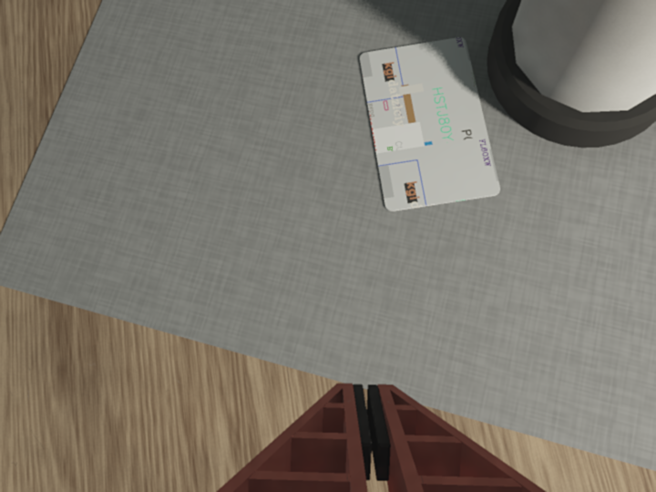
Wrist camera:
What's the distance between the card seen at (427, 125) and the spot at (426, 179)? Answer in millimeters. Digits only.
28
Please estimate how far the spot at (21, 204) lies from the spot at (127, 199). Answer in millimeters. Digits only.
54
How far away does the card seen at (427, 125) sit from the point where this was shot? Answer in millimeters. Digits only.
290
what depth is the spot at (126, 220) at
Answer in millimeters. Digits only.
289
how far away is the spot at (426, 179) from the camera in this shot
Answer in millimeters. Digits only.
283
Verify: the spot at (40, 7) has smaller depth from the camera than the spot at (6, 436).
no
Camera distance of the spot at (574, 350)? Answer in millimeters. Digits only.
257
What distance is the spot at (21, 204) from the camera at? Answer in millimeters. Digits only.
296
